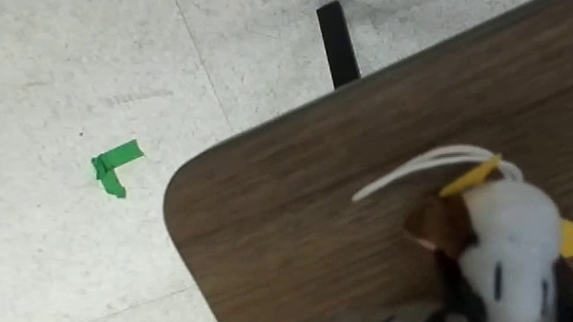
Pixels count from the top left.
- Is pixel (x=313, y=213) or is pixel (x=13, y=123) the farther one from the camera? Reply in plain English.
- Pixel (x=13, y=123) is further.
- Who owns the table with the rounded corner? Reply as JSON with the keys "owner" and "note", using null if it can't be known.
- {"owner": null, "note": "The photo doesn't show who owns the table."}
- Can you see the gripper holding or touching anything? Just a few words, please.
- No, no gripper is visible.
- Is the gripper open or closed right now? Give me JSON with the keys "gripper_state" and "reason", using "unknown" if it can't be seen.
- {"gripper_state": "unknown", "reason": "No gripper fingers or jaws can be made out in the photo."}
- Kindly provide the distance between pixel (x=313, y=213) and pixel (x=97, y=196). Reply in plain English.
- It comes to 33.8 inches.
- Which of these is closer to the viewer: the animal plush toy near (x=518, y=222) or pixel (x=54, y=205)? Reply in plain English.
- the animal plush toy near (x=518, y=222)
